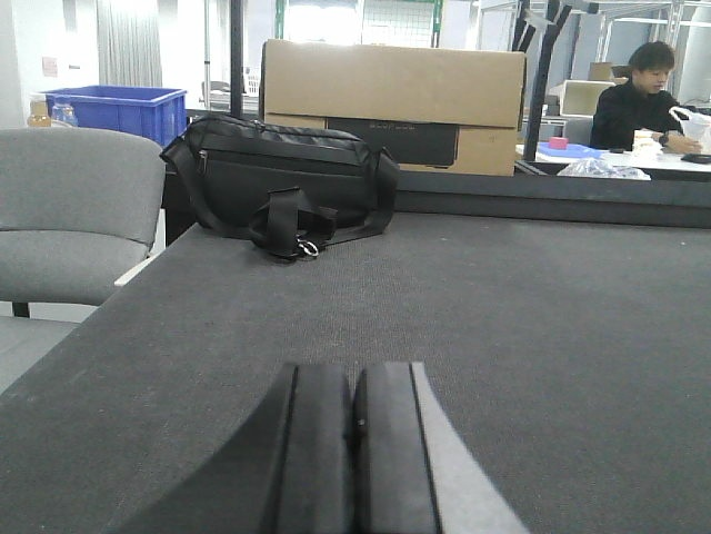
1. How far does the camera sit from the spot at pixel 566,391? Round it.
44 centimeters
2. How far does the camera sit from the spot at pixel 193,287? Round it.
63 centimeters
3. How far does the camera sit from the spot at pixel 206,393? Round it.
43 centimeters
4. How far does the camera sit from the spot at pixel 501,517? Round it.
7 centimeters
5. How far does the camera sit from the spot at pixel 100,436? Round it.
38 centimeters
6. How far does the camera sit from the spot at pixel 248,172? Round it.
82 centimeters
